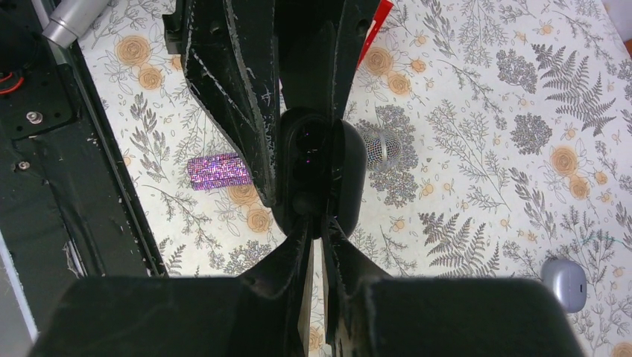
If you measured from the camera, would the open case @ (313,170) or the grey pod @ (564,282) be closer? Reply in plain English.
It looks like the open case is nearer.
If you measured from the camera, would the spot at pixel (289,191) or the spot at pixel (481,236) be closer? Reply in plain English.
It looks like the spot at pixel (289,191) is nearer.
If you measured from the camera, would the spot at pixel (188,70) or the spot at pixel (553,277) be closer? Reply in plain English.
It looks like the spot at pixel (188,70) is nearer.
